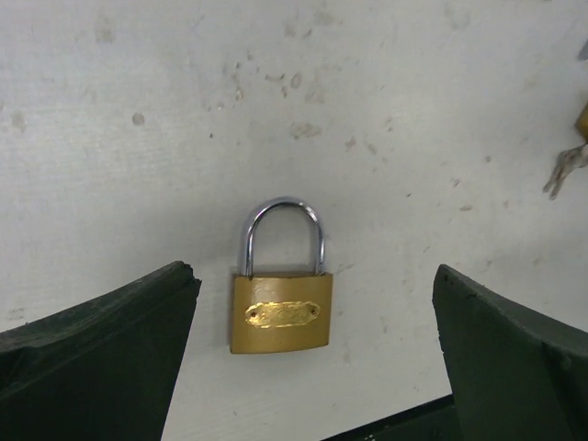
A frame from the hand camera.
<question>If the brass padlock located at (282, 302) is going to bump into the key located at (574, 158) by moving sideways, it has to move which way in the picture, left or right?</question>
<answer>right</answer>
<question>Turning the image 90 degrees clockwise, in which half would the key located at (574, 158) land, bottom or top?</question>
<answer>bottom</answer>
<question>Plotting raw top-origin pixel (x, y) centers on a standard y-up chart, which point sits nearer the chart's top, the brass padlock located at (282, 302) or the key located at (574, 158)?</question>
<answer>the brass padlock</answer>
